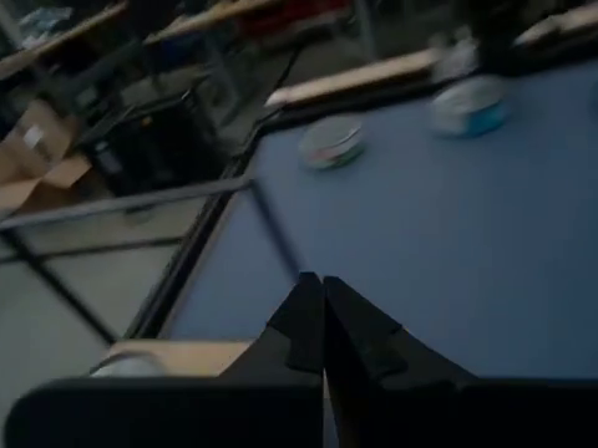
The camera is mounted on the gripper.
The point at (44, 235) lies at roughly two hundred seventy-five centimetres from the camera.
The point at (5, 186) lies at roughly two hundred ninety-two centimetres from the camera.
The point at (320, 183) lies at roughly fifty-one centimetres from the camera.
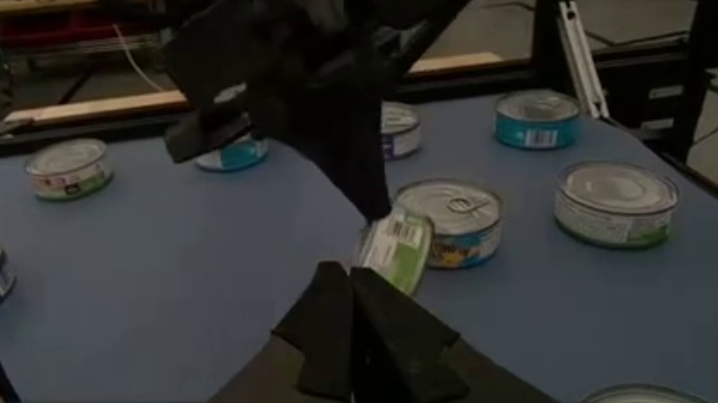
The point at (81, 238) lies at roughly forty-eight centimetres from the camera.
The point at (481, 89) lies at roughly seventy-three centimetres from the camera.
The point at (631, 12) lies at roughly three hundred seventy centimetres from the camera.
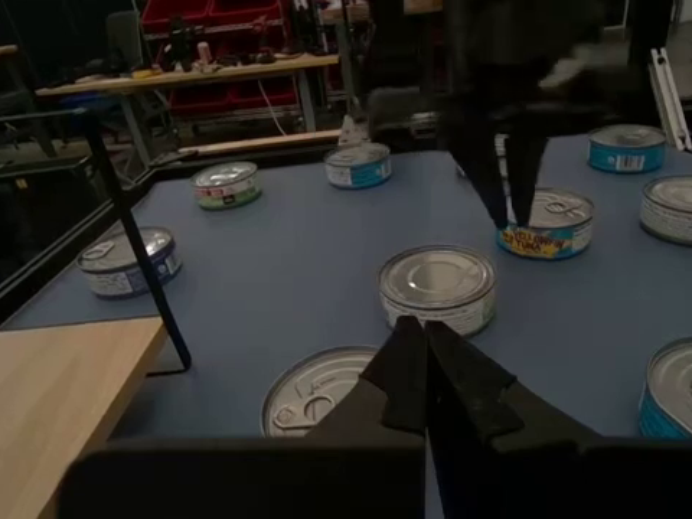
The point at (131, 358) lies at roughly twenty-nine centimetres from the camera.
The point at (516, 299) lies at roughly thirty-five centimetres from the camera.
The point at (385, 310) lies at roughly thirty-five centimetres from the camera.
